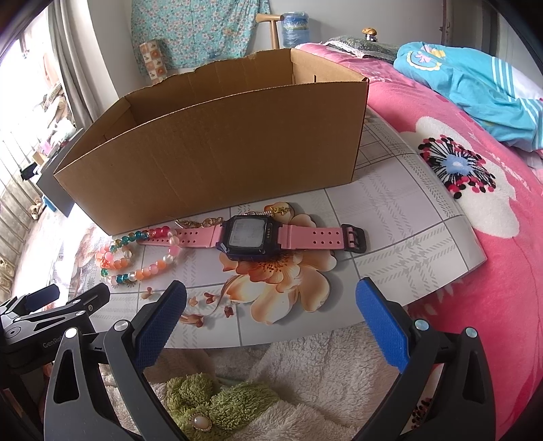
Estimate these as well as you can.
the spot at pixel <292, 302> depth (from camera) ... 6 inches
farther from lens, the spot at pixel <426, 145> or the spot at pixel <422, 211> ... The spot at pixel <426, 145>
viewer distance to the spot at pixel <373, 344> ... 6 inches
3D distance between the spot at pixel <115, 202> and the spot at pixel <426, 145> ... 15 inches
